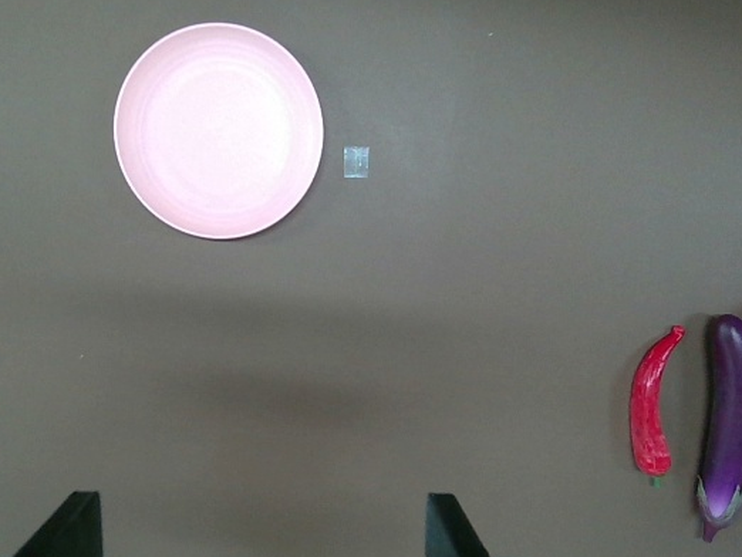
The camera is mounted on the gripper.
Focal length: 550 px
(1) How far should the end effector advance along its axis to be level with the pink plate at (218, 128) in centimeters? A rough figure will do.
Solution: Around 39 centimetres.
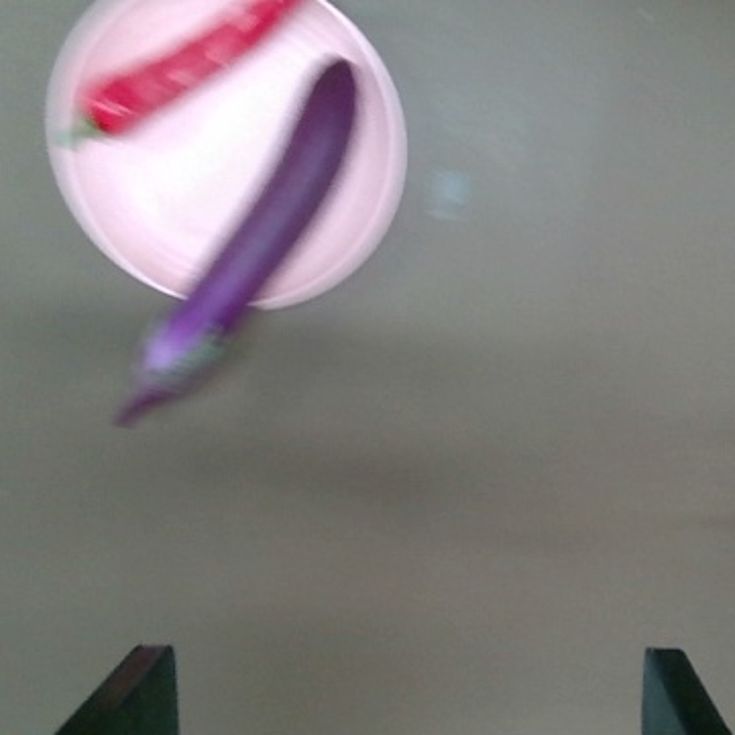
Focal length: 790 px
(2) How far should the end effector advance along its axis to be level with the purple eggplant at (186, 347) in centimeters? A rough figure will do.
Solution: Around 29 centimetres.
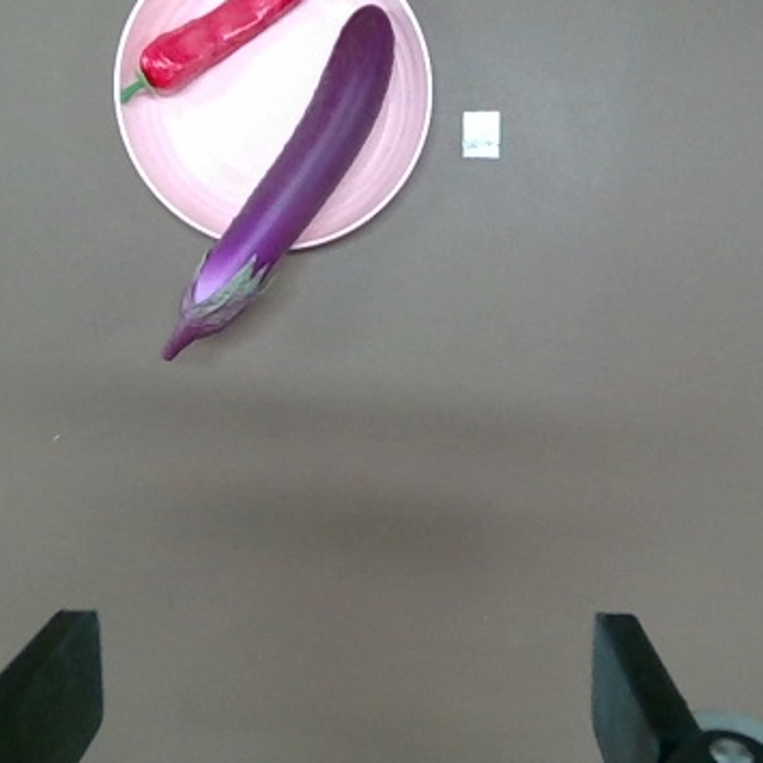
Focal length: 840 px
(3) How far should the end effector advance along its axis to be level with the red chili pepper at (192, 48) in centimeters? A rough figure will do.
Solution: Around 37 centimetres.
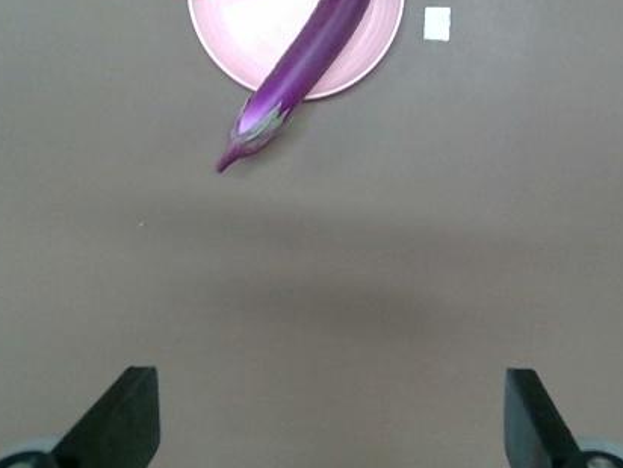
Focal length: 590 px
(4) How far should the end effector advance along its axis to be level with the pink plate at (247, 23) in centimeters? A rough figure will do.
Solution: Around 41 centimetres.
